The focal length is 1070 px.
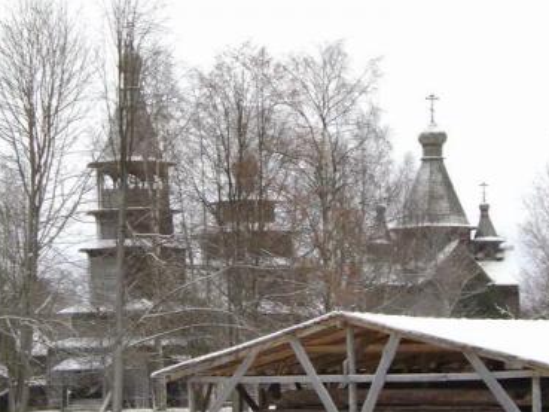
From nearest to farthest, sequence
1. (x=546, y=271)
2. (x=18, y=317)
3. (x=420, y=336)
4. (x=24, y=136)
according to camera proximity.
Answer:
(x=420, y=336)
(x=18, y=317)
(x=24, y=136)
(x=546, y=271)

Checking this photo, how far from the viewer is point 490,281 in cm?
5821

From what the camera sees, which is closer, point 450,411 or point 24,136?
point 450,411

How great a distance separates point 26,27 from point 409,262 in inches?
700

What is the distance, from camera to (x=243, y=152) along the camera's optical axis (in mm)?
37024

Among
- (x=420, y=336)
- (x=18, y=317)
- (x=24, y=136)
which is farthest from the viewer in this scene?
(x=24, y=136)

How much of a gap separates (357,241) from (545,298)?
1465 centimetres

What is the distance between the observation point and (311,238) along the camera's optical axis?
35.8m

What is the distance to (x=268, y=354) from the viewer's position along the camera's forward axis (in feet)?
64.0

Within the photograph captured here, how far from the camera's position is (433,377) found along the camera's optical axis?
17.1 metres

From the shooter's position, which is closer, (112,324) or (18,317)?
(18,317)

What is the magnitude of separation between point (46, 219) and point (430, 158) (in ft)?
103

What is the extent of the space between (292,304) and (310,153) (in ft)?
17.0

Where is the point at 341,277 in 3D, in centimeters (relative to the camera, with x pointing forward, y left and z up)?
(3500, -219, -233)

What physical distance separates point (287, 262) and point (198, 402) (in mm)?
16689

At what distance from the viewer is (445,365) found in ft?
62.6

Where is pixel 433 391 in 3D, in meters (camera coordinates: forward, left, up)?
(18.13, -2.70, -3.15)

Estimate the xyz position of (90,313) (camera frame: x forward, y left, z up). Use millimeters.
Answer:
(44734, 7724, -4484)

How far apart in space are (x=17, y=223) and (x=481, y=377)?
23.4m

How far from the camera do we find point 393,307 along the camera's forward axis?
38.9 metres

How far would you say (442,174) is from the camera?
60.6m

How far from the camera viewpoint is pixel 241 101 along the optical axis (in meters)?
37.4

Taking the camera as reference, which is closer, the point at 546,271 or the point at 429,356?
the point at 429,356
